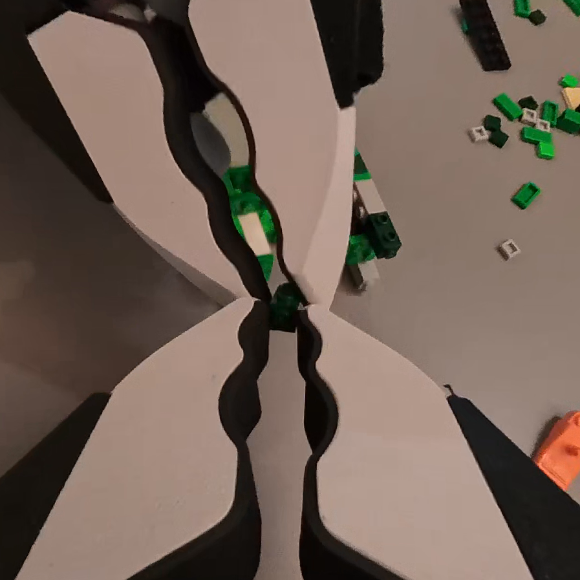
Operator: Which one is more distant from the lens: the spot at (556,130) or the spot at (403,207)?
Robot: spot at (556,130)
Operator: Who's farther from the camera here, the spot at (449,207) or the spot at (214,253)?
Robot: spot at (449,207)
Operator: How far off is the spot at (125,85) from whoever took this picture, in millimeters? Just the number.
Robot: 128
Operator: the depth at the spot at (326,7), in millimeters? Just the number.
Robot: 117
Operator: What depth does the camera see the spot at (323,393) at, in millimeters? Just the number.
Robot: 95
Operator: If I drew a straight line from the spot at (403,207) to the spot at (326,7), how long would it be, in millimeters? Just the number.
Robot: 152
